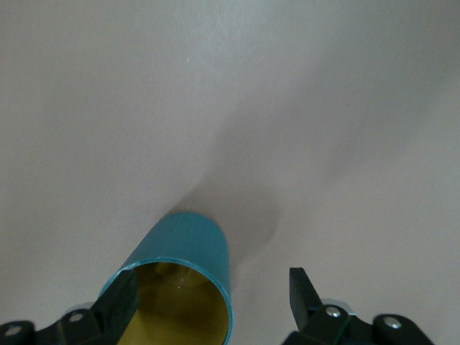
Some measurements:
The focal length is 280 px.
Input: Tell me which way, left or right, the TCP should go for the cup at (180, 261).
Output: left
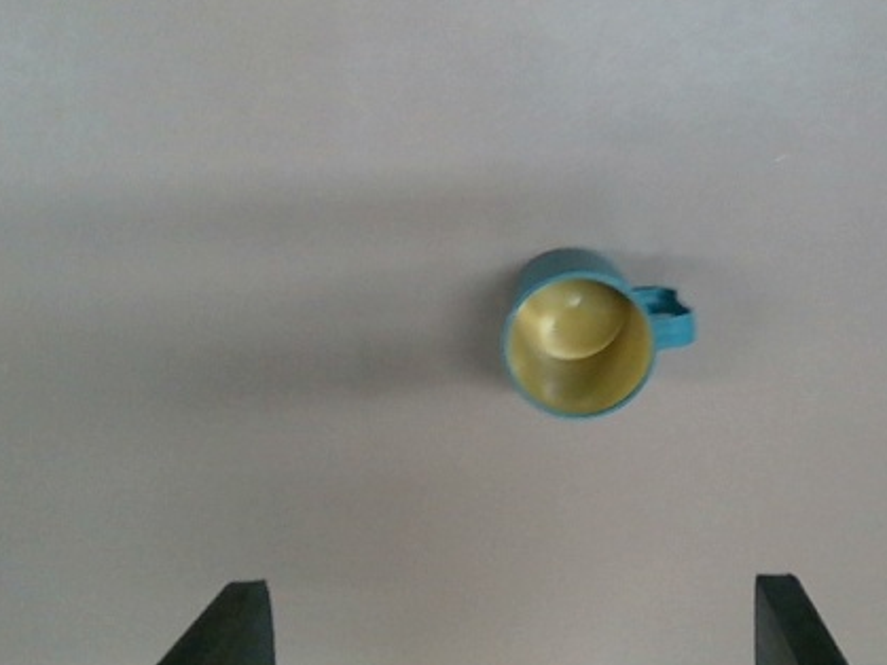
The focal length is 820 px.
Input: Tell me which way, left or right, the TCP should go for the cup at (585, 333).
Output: right
